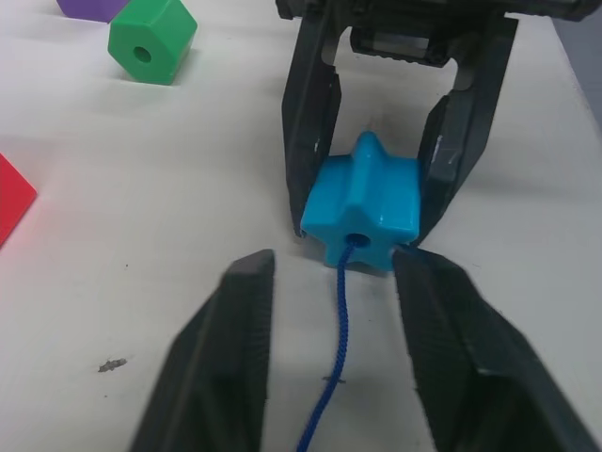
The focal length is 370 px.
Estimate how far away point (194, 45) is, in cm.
20.3
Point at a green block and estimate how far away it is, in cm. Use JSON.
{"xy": [151, 35], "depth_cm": 15.7}
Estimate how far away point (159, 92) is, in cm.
17.9
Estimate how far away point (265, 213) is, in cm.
13.3
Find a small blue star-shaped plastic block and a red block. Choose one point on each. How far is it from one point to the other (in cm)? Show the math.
Small blue star-shaped plastic block: pixel (364, 197), depth ≈ 9.7 cm
Red block: pixel (17, 195), depth ≈ 13.1 cm
Gap across the image ≈ 11.8 cm
Depth gap = 13.1 - 9.7 = 3.4 cm
Distance = √(gap across the image² + depth gap²) = √(11.8² + 3.4²) = 12.3 cm
